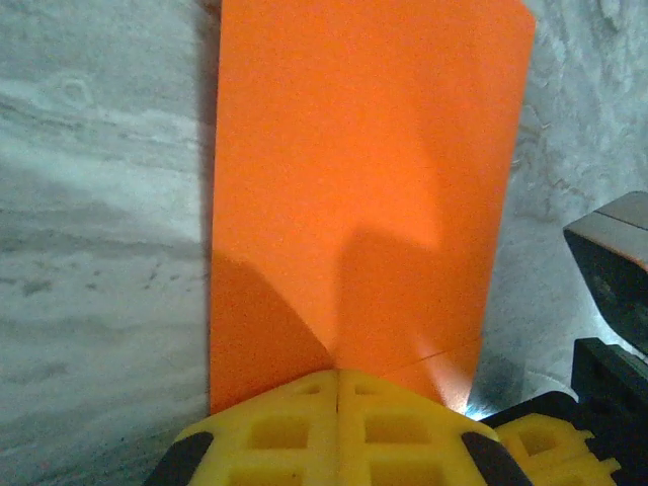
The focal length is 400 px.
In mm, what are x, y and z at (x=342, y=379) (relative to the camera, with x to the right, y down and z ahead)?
(3, 28, 83)

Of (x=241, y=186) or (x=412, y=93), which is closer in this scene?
(x=241, y=186)

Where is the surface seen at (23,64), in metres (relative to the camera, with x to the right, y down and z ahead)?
(-0.036, -0.021, 0.047)

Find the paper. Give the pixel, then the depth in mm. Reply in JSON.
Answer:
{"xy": [365, 182], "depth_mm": 87}

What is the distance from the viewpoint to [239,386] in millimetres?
76

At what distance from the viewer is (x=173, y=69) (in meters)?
0.058

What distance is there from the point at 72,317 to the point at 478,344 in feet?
0.407

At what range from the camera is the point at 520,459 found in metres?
0.120

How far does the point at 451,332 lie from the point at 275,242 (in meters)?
0.074

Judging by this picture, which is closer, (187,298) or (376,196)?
(187,298)

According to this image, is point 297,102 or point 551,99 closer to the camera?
point 297,102

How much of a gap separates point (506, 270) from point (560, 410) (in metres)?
0.050

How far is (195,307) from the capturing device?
68mm

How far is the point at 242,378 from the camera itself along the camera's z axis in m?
0.076

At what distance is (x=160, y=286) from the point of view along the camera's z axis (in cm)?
6.3

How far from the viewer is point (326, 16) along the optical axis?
72 millimetres

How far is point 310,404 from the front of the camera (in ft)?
0.240

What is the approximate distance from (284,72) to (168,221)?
32mm
